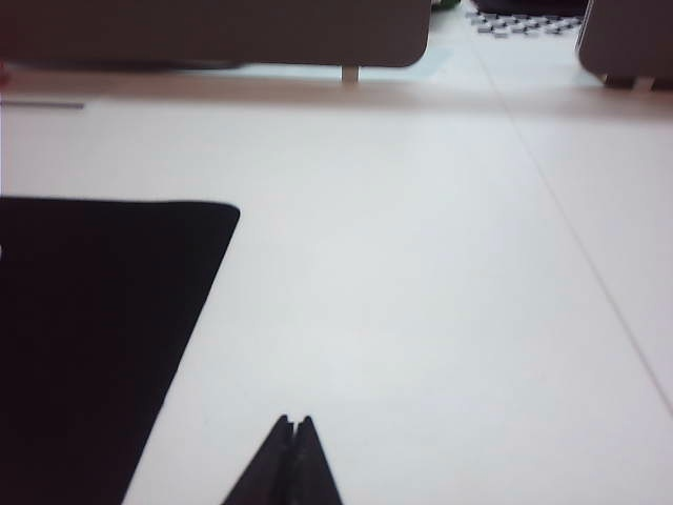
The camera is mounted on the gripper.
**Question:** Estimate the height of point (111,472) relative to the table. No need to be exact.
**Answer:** Roughly 0 cm

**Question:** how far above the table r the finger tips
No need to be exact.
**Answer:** Roughly 13 cm

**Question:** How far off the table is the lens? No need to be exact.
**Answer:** Roughly 22 cm

